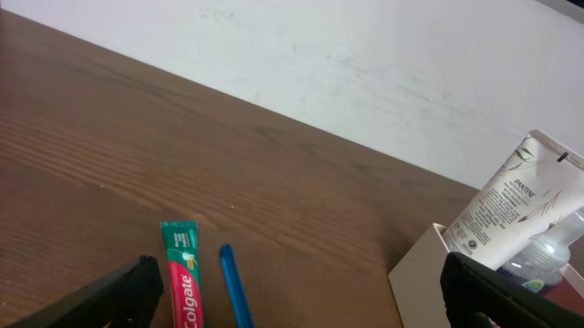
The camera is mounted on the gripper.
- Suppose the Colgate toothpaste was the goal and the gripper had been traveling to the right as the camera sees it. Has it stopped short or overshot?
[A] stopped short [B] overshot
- B
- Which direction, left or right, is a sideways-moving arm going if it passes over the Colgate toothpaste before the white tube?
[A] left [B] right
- B
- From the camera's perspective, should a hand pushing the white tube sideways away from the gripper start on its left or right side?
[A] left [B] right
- A
